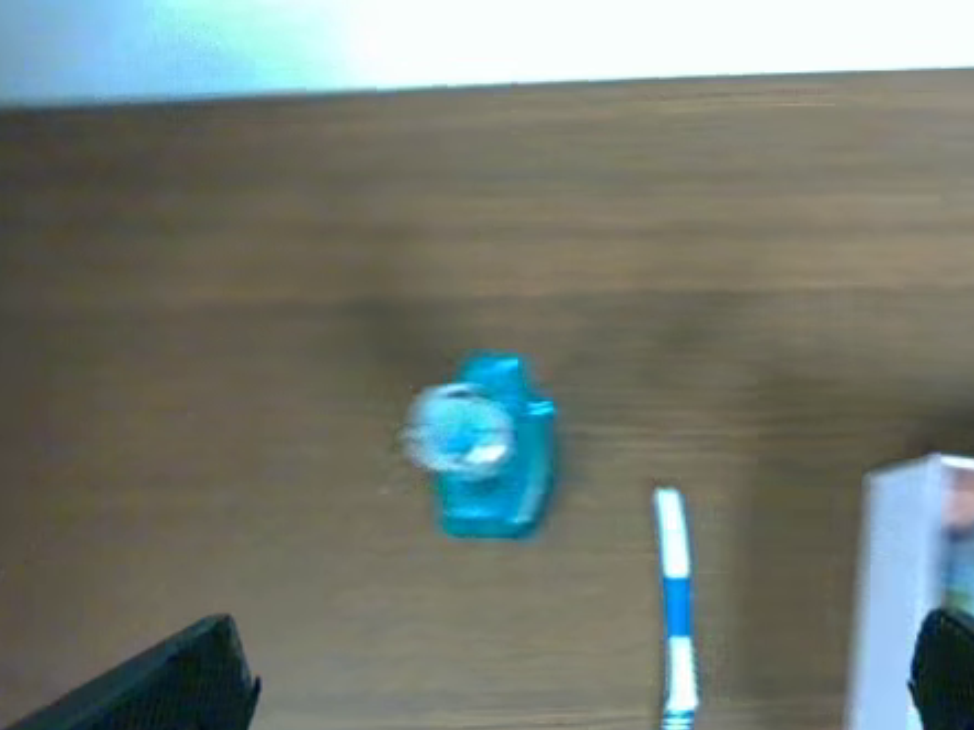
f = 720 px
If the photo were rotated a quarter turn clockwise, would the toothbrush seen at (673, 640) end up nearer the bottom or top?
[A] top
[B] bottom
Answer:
B
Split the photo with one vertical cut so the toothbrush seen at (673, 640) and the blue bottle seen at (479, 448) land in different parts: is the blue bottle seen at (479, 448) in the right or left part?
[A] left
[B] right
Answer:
A
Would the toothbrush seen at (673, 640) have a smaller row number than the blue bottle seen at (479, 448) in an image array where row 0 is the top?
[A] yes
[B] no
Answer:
B
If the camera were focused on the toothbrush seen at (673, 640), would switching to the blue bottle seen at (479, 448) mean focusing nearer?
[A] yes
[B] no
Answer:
A
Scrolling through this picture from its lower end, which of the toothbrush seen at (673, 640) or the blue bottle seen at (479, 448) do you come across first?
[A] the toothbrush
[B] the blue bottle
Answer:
A
